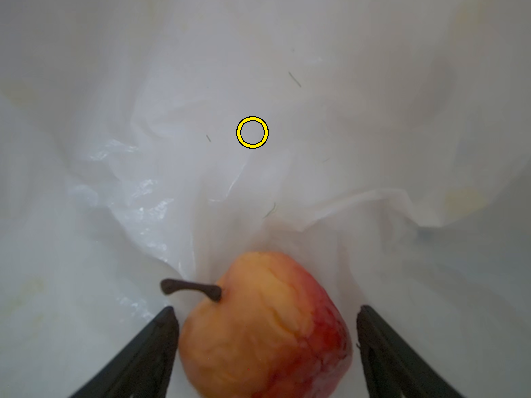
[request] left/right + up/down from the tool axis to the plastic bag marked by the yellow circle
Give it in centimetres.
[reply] left by 0.6 centimeters / up by 6.0 centimeters
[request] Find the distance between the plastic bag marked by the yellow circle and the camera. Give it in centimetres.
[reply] approximately 11.4 centimeters
